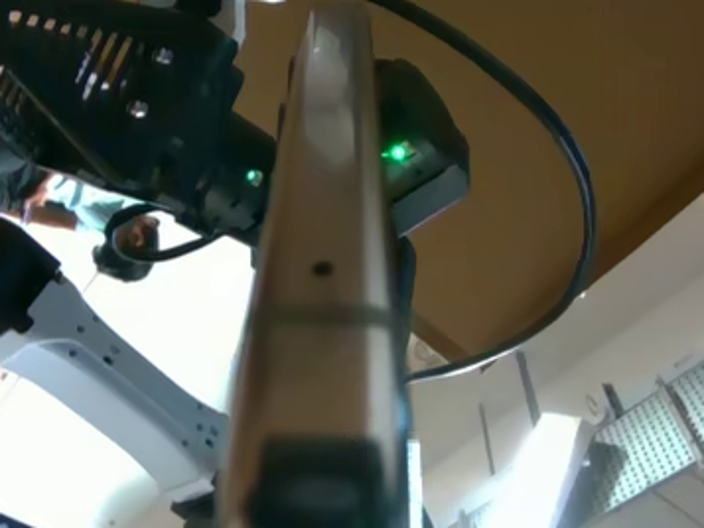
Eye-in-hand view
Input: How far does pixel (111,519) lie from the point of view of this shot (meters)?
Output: roughly 3.351 m
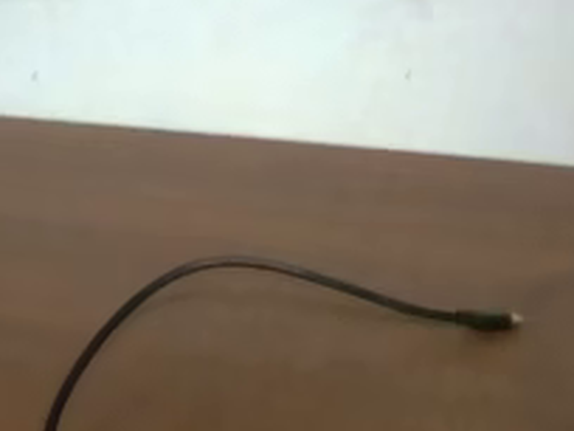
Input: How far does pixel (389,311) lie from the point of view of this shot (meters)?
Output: roughly 0.453 m
